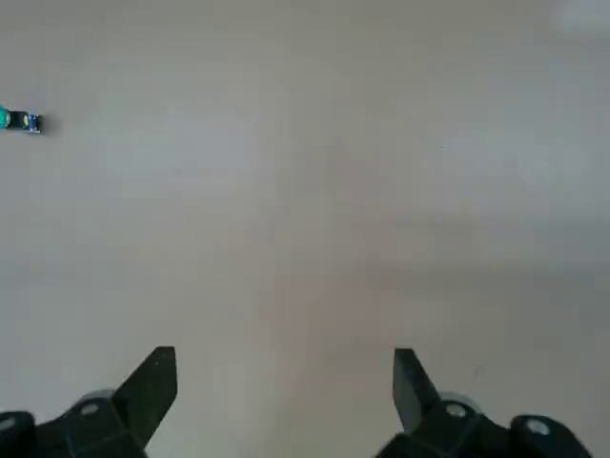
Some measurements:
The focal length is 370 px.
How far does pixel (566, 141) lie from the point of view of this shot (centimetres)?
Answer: Around 59.2 cm.
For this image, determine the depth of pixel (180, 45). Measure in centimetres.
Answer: I'd say 58.9 cm.
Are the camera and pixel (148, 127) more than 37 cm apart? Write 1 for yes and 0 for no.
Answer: 1
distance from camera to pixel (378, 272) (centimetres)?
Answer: I'd say 62.7 cm.
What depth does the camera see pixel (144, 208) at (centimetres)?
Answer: Roughly 62.4 cm.
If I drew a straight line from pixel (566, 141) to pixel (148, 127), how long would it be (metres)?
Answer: Somewhere around 0.682 m.
